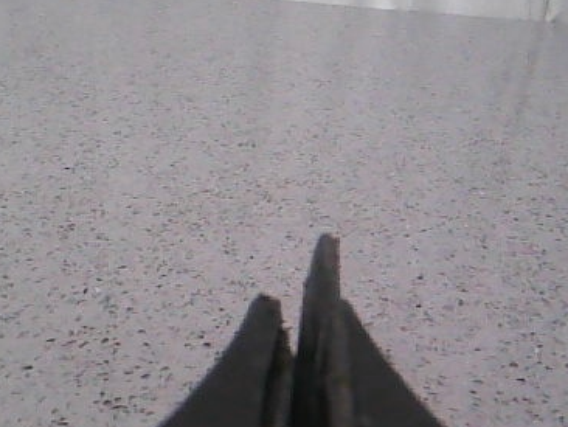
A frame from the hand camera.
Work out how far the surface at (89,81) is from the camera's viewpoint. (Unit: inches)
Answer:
Roughly 18.8 inches from the viewpoint.
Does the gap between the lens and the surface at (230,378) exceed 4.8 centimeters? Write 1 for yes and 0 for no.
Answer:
1
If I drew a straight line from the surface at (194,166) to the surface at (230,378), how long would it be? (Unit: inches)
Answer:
Estimated: 11.2 inches.
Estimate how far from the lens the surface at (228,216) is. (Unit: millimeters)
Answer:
It's 330 millimeters away.
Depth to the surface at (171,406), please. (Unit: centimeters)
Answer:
Roughly 22.4 centimeters from the viewpoint.
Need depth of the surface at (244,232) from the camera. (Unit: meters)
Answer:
The camera is 0.318 meters from the surface at (244,232).
